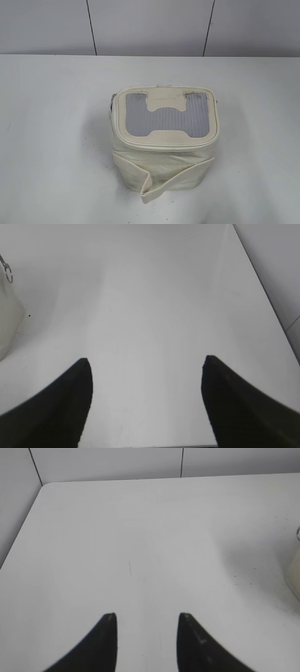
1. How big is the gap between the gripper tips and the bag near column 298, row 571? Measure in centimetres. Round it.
36 cm.
